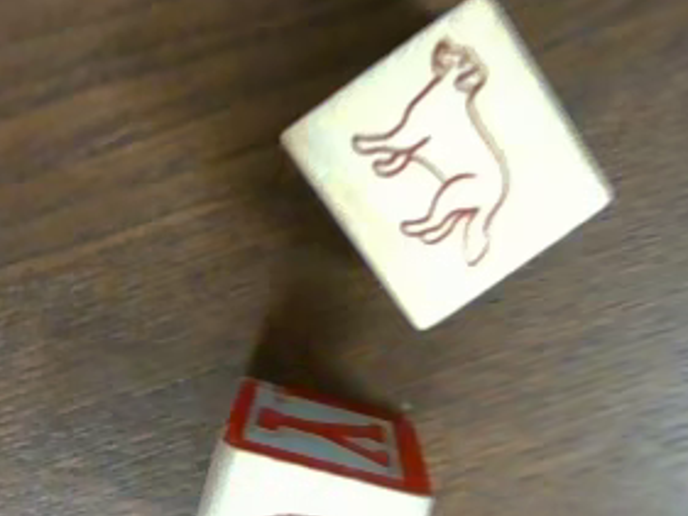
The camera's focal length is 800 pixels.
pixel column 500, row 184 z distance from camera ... 9.6 centimetres
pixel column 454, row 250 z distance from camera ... 9.8 centimetres
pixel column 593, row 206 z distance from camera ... 9.7 centimetres
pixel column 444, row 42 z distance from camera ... 9.4 centimetres
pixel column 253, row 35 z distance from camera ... 12.4 centimetres
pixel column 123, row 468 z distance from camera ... 13.5 centimetres
